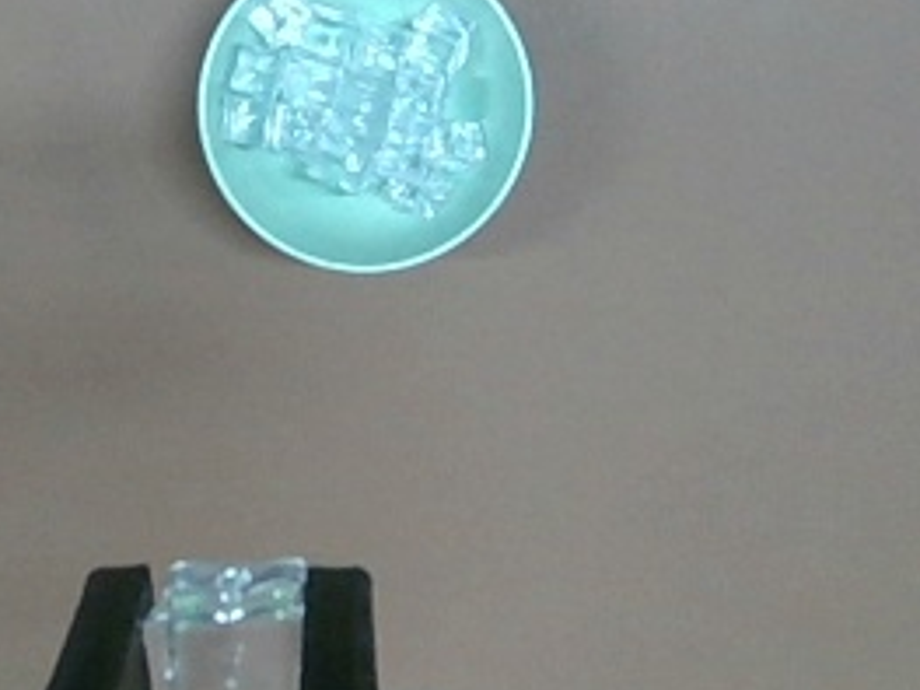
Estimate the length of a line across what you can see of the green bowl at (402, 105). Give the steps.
Physical size ≈ 13.5 cm
Edge pixels: (201, 105), (533, 105)
Apparent size = 533 − 201 = 332 px
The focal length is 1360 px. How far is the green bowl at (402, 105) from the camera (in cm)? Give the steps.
Distance = focal length × physical size / apparent size = 1360 × 13.5 / 332 = 55.3 cm
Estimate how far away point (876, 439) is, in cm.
61.6
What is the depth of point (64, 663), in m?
0.135
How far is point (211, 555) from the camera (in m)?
0.625
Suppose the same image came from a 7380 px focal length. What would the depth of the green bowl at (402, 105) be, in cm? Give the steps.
Distance = focal length × physical size / apparent size = 7380 × 13.5 / 332 = 300.1 cm
